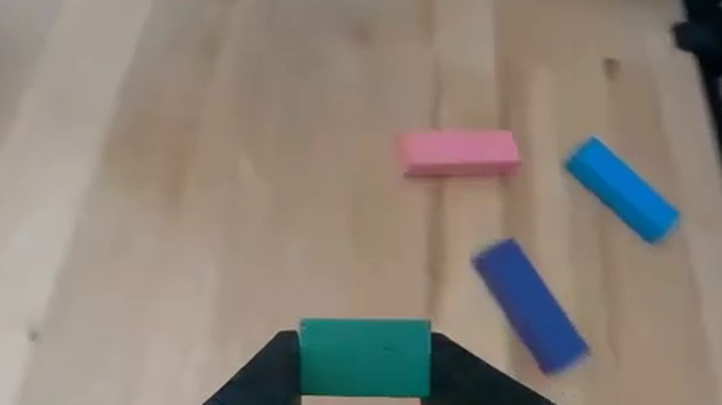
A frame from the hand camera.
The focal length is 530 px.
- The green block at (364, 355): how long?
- ~2.3 centimetres.
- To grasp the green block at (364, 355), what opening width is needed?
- ~1.4 centimetres.
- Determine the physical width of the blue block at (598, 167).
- ~2.8 centimetres.
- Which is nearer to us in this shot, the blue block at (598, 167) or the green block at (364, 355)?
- The green block.
